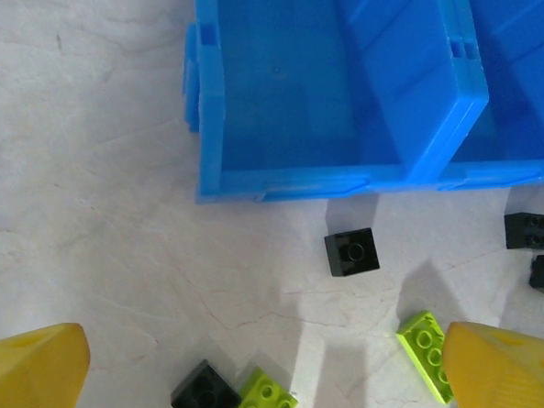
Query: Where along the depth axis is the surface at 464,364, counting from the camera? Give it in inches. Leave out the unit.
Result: 3.3
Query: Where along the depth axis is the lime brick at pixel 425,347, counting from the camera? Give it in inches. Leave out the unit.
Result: 11.0
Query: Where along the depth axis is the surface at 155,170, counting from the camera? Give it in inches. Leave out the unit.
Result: 10.2
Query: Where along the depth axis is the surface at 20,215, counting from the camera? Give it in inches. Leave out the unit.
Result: 9.1
